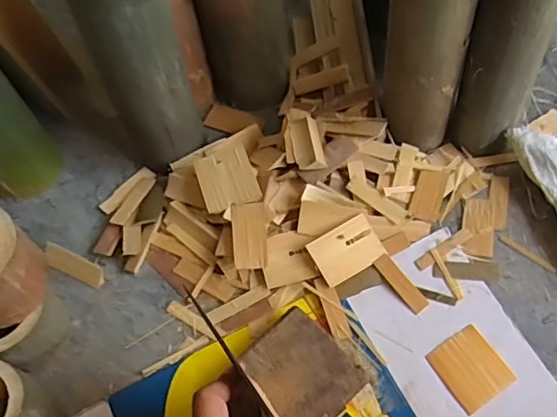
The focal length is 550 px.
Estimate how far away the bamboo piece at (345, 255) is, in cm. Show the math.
Edge pixels: (316, 268), (375, 233)
Physical size ≈ 7.3 cm
Apparent size = sqrt((375 - 316)^2 + (268 - 233)^2) = 69 px
Distance = focal length * physical size / apparent size = 550 * 7.3 / 69 = 58.2 cm
